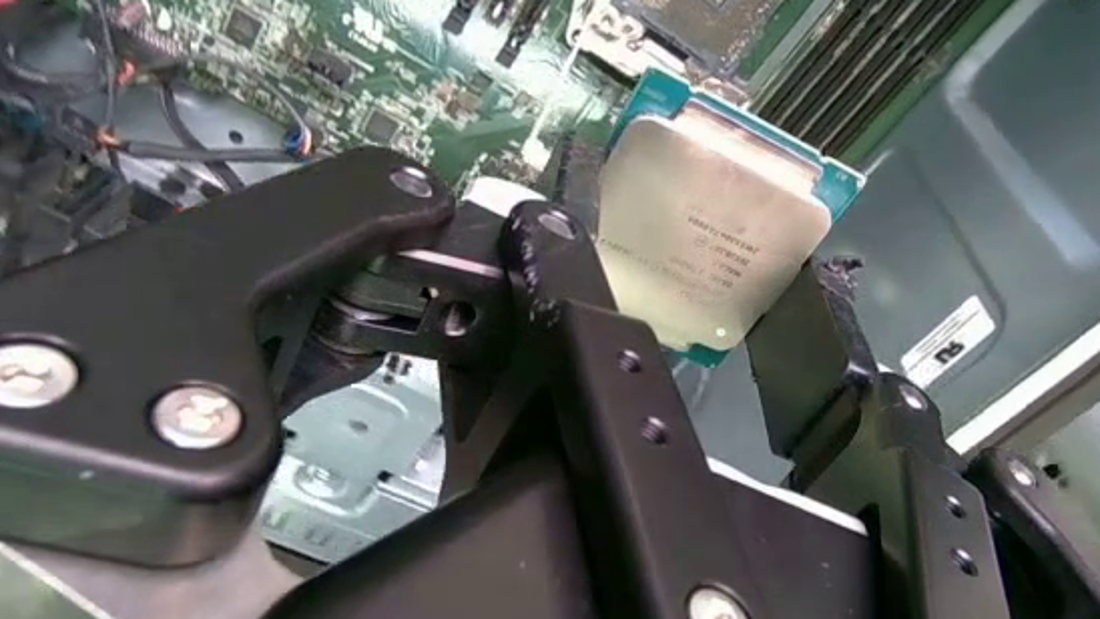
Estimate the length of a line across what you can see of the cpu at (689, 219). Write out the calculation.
Physical size ≈ 4.2 cm
Opposite edges: (601, 170), (794, 277)
Size in the image = sqrt((794 - 601)^2 + (277 - 170)^2) = 221 px
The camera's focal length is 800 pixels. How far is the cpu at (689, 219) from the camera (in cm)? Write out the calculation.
Distance from the camera = focal length * physical size / size in the image = 800 * 4.2 / 221 = 15.2 cm
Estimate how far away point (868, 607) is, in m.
0.082
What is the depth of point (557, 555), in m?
0.069
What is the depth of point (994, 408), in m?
0.190
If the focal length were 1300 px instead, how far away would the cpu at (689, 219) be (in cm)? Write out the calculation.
Distance from the camera = focal length * physical size / size in the image = 1300 * 4.2 / 221 = 24.7 cm
